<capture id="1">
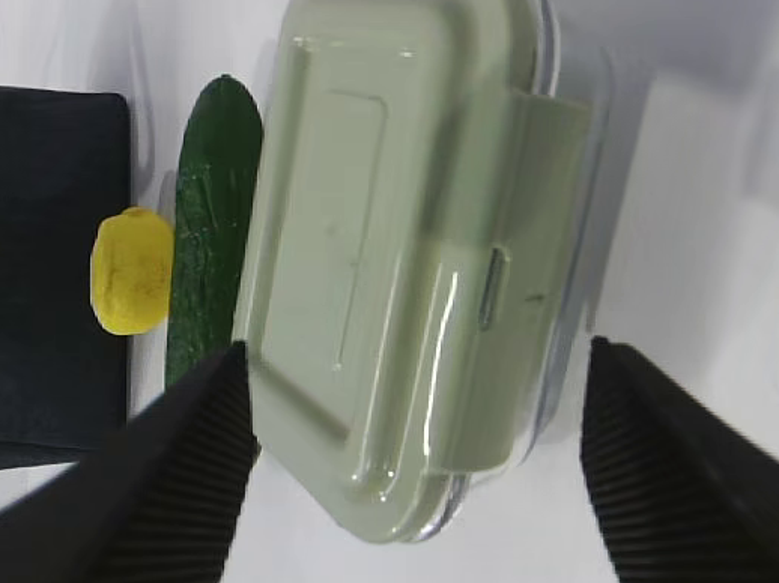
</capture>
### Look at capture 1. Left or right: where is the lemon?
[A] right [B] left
B

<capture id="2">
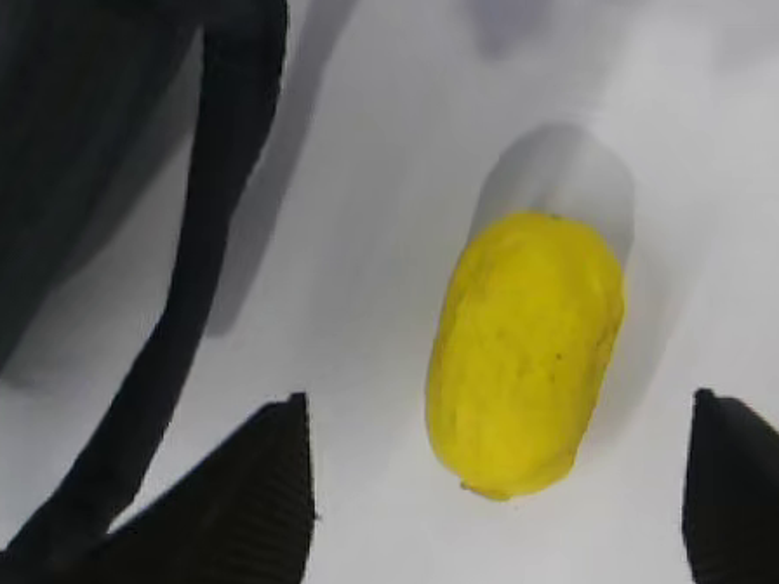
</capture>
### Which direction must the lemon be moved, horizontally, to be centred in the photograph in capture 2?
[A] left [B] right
A

